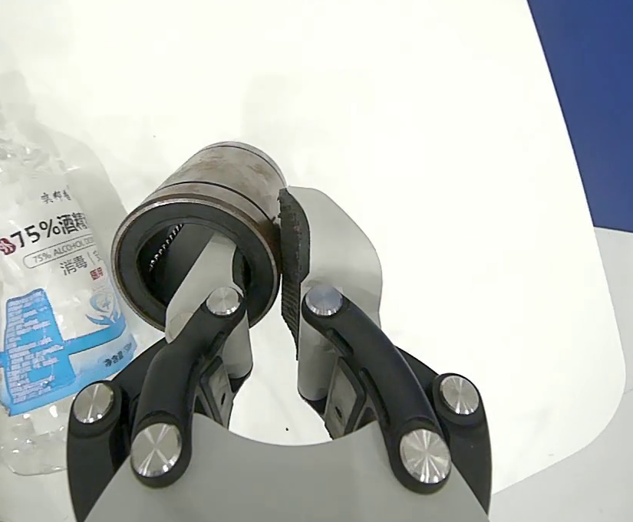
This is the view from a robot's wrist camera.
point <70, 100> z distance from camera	0.17 metres
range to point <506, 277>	0.23 metres
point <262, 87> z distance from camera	0.18 metres
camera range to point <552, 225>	0.22 metres
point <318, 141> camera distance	0.19 metres
